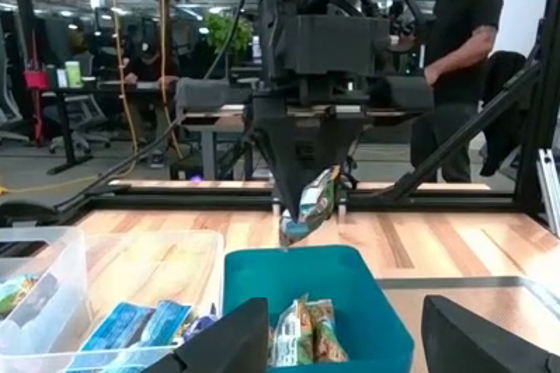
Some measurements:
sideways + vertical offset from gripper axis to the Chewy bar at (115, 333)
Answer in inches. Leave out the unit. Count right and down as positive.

(-6.7, 5.6)

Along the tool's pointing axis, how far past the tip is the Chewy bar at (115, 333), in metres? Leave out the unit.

0.226

